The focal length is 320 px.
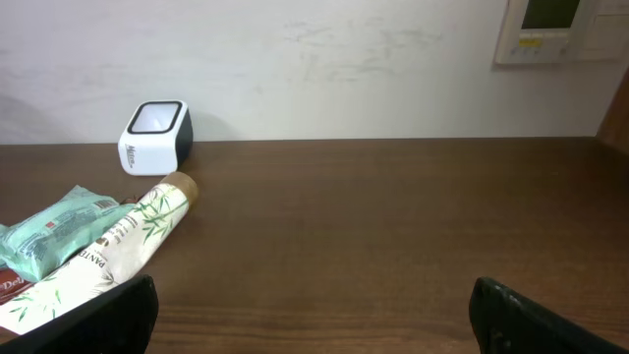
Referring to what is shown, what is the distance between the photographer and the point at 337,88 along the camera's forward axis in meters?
0.586

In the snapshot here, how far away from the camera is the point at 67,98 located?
1.947ft

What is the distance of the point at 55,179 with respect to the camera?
1.663ft

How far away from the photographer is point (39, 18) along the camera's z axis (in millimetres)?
529

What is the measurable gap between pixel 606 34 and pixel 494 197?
37.1 centimetres

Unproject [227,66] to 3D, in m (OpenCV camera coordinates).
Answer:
(-0.150, -0.195, 0.566)

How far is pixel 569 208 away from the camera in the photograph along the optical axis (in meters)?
0.419

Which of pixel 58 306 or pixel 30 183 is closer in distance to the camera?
pixel 58 306

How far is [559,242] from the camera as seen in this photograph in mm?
363

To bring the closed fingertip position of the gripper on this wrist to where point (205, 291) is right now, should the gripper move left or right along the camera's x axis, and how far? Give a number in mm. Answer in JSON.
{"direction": "left", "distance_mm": 102}

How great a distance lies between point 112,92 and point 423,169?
575mm

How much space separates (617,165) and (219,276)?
64.5 cm

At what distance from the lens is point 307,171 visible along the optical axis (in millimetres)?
518

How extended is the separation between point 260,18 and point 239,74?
0.334ft

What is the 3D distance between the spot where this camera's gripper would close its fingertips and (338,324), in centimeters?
20.3

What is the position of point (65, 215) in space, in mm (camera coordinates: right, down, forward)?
(-239, 39, 306)

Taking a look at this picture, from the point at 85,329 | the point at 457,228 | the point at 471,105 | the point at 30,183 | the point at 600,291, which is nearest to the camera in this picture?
the point at 85,329

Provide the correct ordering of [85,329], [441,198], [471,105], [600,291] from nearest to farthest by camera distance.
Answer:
[85,329]
[600,291]
[441,198]
[471,105]

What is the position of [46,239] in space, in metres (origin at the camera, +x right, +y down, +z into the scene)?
(-0.243, 0.058, 0.289)

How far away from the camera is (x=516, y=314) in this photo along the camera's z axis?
74 millimetres

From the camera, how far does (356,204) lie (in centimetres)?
43.6

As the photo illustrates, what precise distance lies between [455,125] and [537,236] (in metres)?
0.302

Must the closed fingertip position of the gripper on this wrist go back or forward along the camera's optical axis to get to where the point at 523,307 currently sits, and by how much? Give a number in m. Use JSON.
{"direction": "back", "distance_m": 0.022}

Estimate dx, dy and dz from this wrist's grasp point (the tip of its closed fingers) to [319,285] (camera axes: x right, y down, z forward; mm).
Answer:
(8, 73, 217)

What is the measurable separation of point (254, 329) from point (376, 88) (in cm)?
46.2

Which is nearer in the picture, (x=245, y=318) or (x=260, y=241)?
(x=245, y=318)

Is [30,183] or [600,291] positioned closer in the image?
[600,291]
